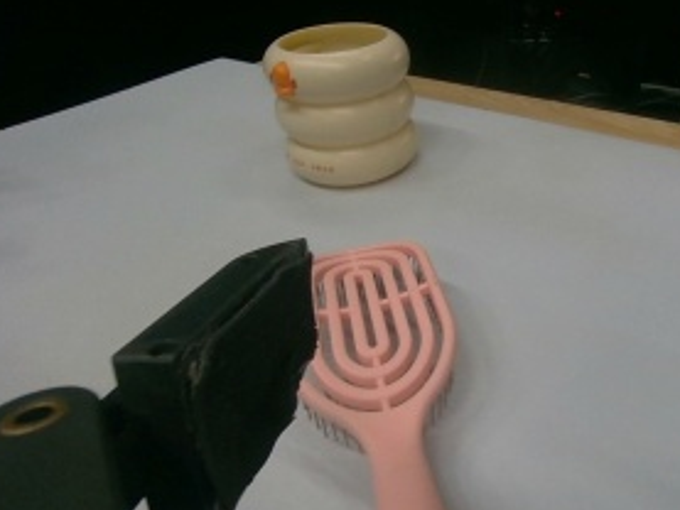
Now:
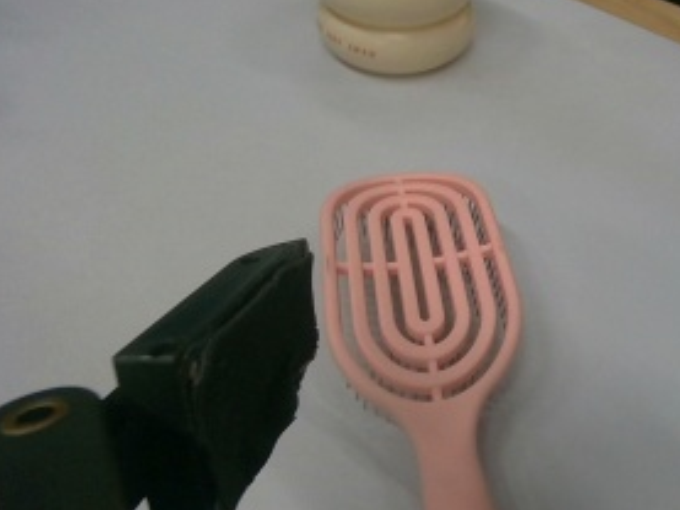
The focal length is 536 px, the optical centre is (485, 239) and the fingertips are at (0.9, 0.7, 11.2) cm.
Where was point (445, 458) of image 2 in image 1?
[394, 457]
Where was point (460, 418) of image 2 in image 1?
[406, 421]
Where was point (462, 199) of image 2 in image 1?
[405, 257]
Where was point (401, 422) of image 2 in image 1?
[354, 431]
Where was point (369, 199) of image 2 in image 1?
[326, 267]
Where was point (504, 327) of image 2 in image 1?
[441, 344]
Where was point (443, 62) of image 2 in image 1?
[394, 171]
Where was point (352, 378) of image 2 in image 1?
[312, 401]
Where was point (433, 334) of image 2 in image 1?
[380, 357]
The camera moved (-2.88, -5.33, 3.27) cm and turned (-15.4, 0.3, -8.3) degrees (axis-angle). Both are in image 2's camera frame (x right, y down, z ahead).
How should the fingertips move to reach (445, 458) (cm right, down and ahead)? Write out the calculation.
Same point in image 1: (394, 457)
Lens distortion: small
Without the rotation = (394, 457) rotated by (15.4, -0.3, 8.3) degrees = (378, 289)
Parallax in y = 289 − 458 = -169 px
Pixels from centre = 289 − 239 = 50 px
Depth = (focal length × move down − pixels from centre × move ahead) / parallax = (536 × (-5.33) − 50 × 3.27) / (-169) = (-2856.88 − 163.5) / (-169) = -3020.38 / (-169) = 17.9 cm
Right of the camera = (x − centre x) × depth / focal length = (445 − 485) × 17.9 / 536 = -1.3 cm
Down from the camera = (y − centre y) × depth / focal length = (458 − 239) × 17.9 / 536 = 7.3 cm
From the fingertips = (right, down, depth) − fingertips = (-1.3, 7.3, 17.9) − (0.9, 0.7, 11.2) = (-2.2, 6.6, 6.7) cm
Between the fingers? no
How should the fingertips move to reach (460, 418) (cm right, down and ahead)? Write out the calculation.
Same point in image 1: (406, 421)
Lens distortion: small
Without the rotation = (406, 421) rotated by (15.4, -0.3, 8.3) degrees = (393, 258)
Parallax in y = 258 − 418 = -160 px
Pixels from centre = 258 − 239 = 19 px
Depth = (focal length × move down − pixels from centre × move ahead) / parallax = (536 × (-5.33) − 19 × 3.27) / (-160) = (-2856.88 − 62.13) / (-160) = -2919.01 / (-160) = 18.2 cm
Right of the camera = (x − centre x) × depth / focal length = (460 − 485) × 18.2 / 536 = -0.8 cm
Down from the camera = (y − centre y) × depth / focal length = (418 − 239) × 18.2 / 536 = 6.1 cm
From the fingertips = (right, down, depth) − fingertips = (-0.8, 6.1, 18.2) − (0.9, 0.7, 11.2) = (-1.7, 5.4, 7.0) cm
Between the fingers? no
